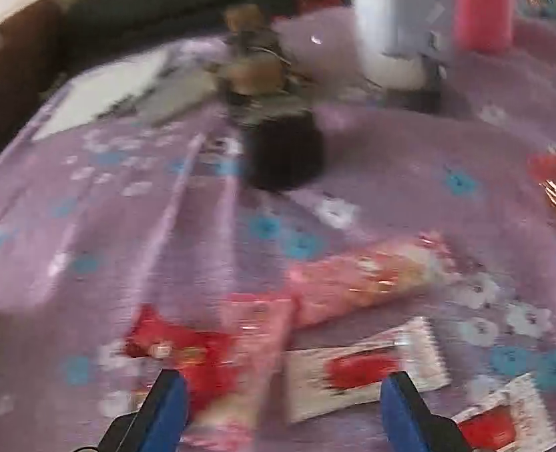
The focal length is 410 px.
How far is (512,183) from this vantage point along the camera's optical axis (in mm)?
246

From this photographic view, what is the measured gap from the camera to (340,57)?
0.43 meters

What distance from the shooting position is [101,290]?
0.900ft

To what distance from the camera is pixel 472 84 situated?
1.119 feet

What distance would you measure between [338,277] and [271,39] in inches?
10.79

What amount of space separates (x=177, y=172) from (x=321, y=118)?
0.13m

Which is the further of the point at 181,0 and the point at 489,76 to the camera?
the point at 181,0

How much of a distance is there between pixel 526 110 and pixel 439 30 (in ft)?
0.33

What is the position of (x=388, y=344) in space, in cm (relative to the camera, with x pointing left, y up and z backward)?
(-5.5, -5.8, -19.3)

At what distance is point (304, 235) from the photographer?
263 mm

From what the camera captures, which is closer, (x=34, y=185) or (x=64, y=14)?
(x=34, y=185)

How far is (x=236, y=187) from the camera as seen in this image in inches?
12.01

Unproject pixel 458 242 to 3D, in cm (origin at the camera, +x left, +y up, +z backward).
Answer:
(-10.8, -0.8, -22.9)

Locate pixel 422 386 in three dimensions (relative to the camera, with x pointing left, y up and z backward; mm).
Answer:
(-68, -75, -175)

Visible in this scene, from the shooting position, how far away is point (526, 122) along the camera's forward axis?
0.939 feet

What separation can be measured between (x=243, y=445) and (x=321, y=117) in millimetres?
259

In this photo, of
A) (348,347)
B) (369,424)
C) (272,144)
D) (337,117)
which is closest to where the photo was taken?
(369,424)

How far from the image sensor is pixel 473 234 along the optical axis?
9.03 inches

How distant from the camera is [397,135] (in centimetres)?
30.6

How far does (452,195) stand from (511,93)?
156 millimetres

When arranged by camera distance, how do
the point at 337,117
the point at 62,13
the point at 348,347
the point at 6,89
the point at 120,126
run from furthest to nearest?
the point at 62,13 → the point at 6,89 → the point at 120,126 → the point at 337,117 → the point at 348,347

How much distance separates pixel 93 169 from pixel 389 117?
0.30 meters
